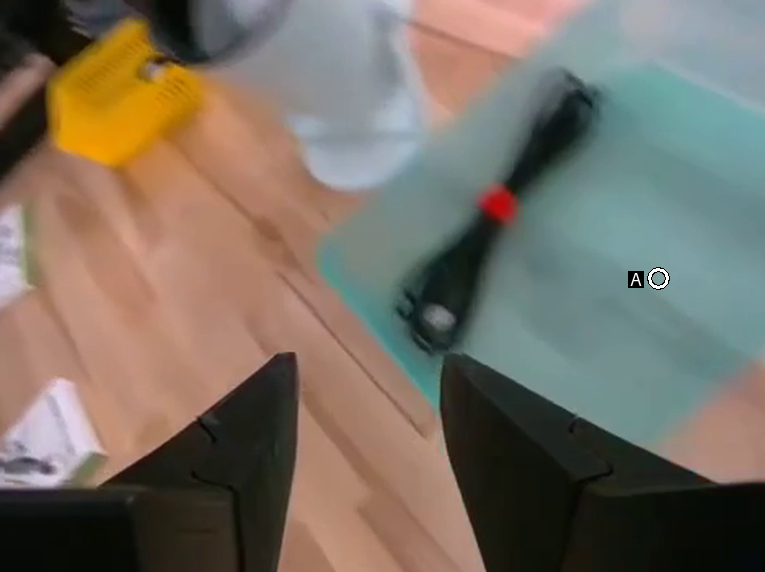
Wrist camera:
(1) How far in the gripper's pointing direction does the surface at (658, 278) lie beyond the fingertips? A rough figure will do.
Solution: around 17 cm
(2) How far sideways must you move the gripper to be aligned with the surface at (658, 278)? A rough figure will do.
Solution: right by 17 cm
